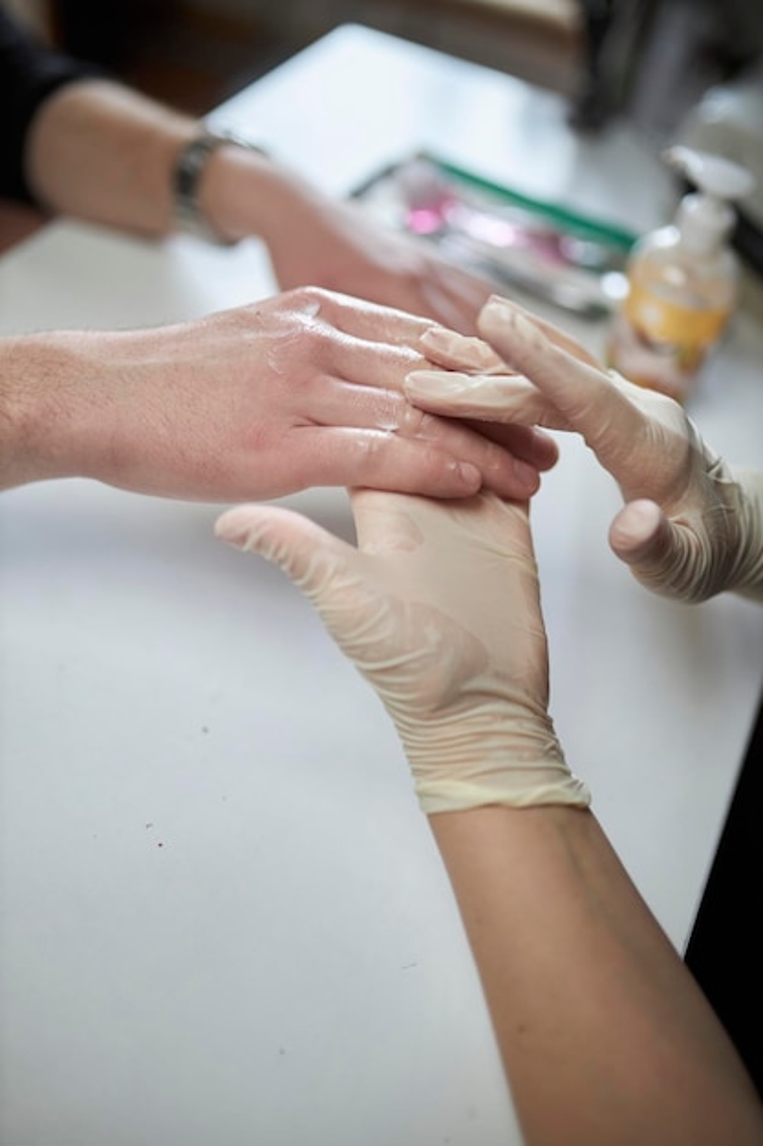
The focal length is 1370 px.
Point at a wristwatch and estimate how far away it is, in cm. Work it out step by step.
Position in the image: (193, 180)
Edge pixels: (185, 231), (216, 130)
Size in the image = sqrt((216 - 185)^2 + (231 - 130)^2) = 106 px
Real size: about 6.9 cm
Distance = focal length * real size / size in the image = 1370 * 6.9 / 106 = 89.2 cm
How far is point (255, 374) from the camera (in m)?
0.66
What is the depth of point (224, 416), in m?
0.66
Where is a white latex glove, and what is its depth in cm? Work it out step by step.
Position in the image: (436, 634)
Edge pixels: (271, 506), (560, 802)
Size in the image = sqrt((560 - 271)^2 + (802 - 506)^2) = 414 px
Real size: about 17.7 cm
Distance = focal length * real size / size in the image = 1370 * 17.7 / 414 = 58.6 cm
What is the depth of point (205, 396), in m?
0.66
